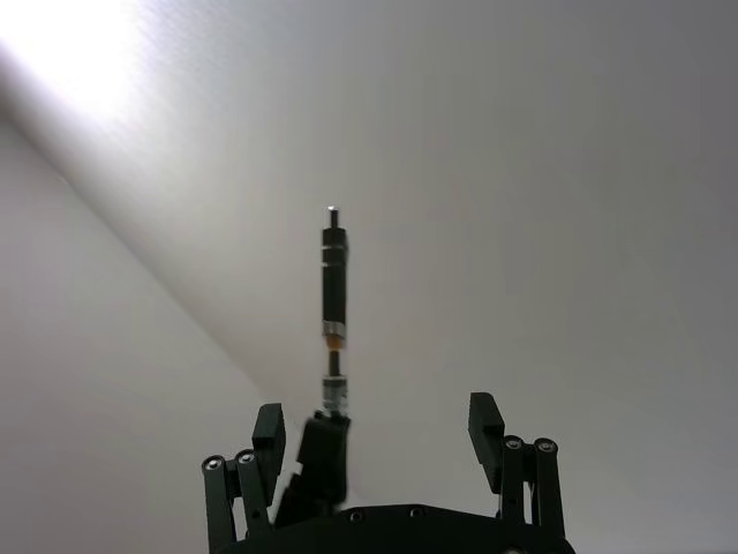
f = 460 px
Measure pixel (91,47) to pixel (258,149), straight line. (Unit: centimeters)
33.4cm or so.
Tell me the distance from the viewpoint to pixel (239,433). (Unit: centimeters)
That's 83.9cm.
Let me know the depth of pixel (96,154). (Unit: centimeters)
Pixel (96,154) sits about 80.5cm away.
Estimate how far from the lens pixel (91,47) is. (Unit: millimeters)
621mm from the camera.
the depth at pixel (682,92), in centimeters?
Looks like 23.7cm.
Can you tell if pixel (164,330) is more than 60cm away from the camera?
yep
